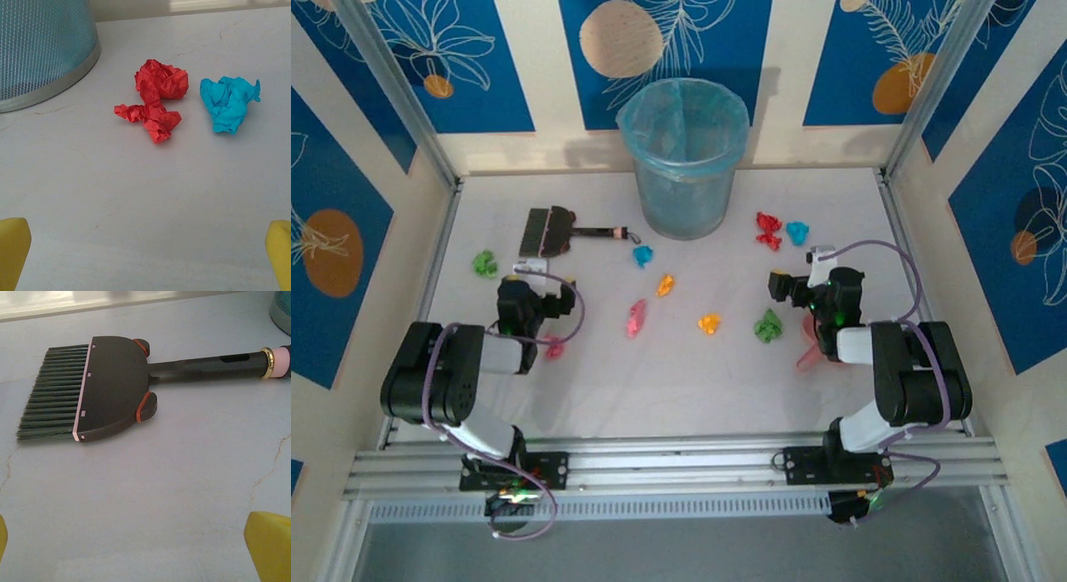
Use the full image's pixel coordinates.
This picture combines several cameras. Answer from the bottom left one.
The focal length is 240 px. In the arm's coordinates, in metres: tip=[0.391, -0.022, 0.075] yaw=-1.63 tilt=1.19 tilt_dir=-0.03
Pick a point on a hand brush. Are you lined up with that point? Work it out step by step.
Hand brush: at (102, 388)
Going straight down, the gripper lands at: (132, 566)
Error right in the image: about -0.021 m
Error up in the image: about 0.143 m
Image right, in the arm's axes = (cos(yaw), sin(yaw)) = (cos(-1.63), sin(-1.63)) = (-0.059, -0.998)
Image up, in the arm's axes = (-sin(yaw), cos(yaw)) = (0.998, -0.059)
Move = error right * image right + error up * image up = -0.021 * (-0.059, -0.998) + 0.143 * (0.998, -0.059) = (0.144, 0.013) m
New position = tip + move = (0.391, -0.022) + (0.144, 0.013) = (0.535, -0.009) m
Distance to move = sqrt(0.144^2 + 0.013^2) = 0.145 m
Lined up (within 0.02 m)? 0.145 >= 0.02, so no
